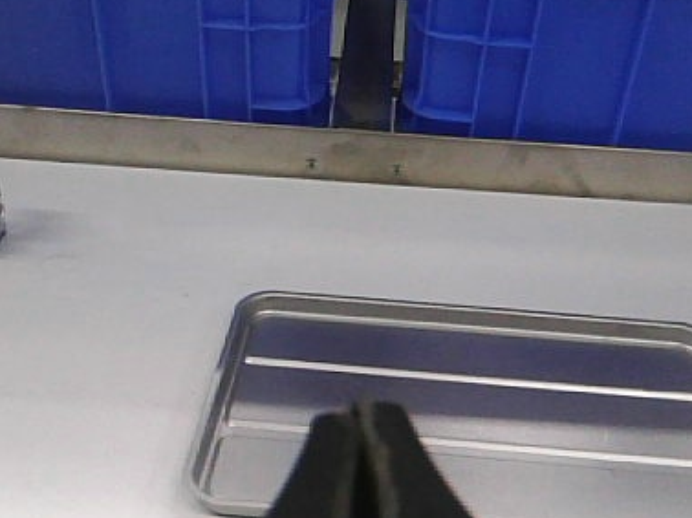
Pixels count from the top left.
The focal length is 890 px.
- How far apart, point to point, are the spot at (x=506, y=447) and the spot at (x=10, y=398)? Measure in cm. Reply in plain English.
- Close to 20.9 cm.
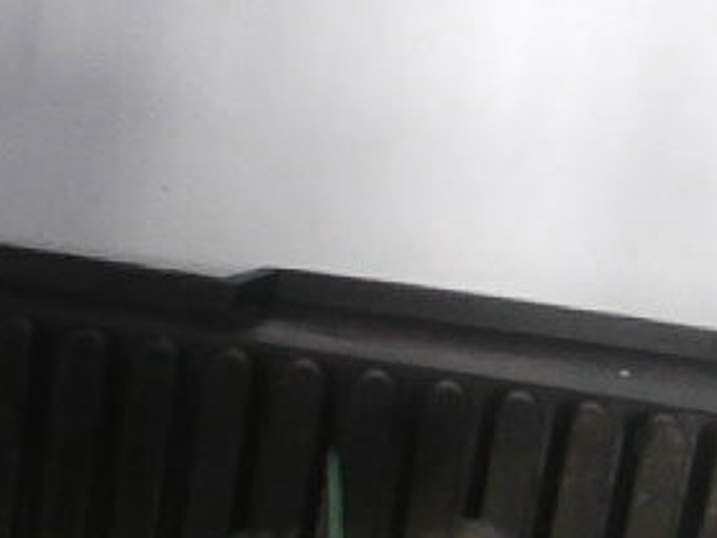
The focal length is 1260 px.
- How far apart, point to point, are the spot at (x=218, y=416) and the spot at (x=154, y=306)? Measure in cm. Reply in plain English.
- Close to 1.8 cm.
